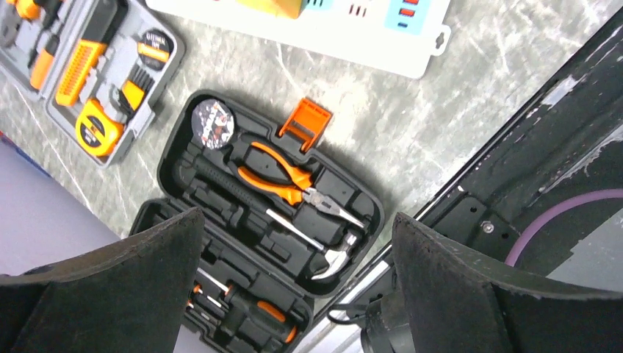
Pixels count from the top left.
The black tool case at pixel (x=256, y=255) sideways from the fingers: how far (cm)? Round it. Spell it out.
left by six centimetres

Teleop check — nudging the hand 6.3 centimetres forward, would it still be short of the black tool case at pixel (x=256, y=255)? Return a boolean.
true

